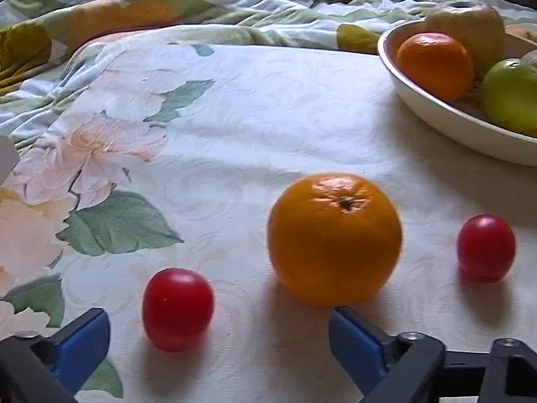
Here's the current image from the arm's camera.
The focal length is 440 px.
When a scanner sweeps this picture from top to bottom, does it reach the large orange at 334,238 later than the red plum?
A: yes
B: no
B: no
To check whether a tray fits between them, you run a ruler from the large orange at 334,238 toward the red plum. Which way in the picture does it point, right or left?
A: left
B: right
A: left
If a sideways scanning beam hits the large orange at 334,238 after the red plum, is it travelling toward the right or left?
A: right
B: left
A: right
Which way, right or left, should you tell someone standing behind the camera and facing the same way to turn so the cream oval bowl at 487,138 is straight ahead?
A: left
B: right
B: right
